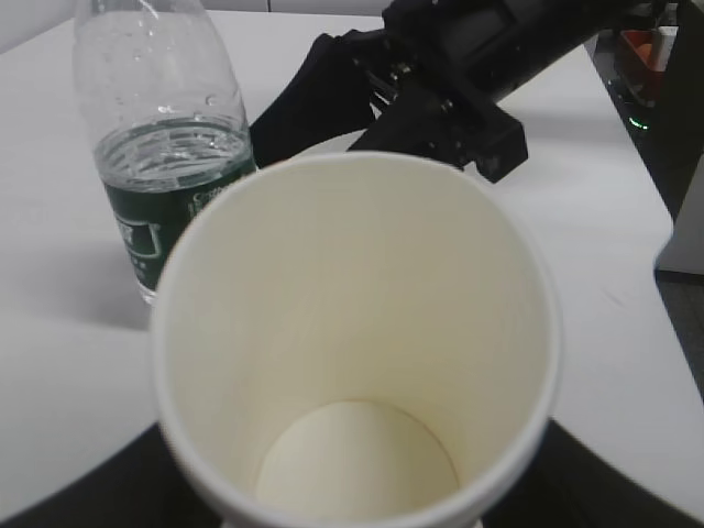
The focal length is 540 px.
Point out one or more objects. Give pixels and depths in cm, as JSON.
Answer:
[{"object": "cup", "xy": [359, 352], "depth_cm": 14.6}]

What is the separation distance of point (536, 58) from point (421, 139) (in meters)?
0.076

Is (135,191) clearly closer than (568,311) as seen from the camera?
Yes

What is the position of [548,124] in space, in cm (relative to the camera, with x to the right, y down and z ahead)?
(15.4, -9.5, 42.6)

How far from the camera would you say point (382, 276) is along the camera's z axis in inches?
5.01

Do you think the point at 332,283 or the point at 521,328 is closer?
the point at 521,328

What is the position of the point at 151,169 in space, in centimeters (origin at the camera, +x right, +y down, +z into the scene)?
(-7.6, -2.9, 20.5)

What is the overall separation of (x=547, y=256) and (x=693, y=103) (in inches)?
47.78

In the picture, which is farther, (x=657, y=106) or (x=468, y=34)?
(x=657, y=106)

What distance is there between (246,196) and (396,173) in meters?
0.030

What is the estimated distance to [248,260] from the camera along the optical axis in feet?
0.359

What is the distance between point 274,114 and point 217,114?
0.180ft

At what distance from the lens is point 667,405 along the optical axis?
217mm

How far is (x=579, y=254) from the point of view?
0.969ft

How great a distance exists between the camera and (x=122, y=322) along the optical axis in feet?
0.845

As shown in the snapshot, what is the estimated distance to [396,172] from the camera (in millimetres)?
110

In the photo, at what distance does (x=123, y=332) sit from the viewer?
0.828 ft

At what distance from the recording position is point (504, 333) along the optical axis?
0.104 metres
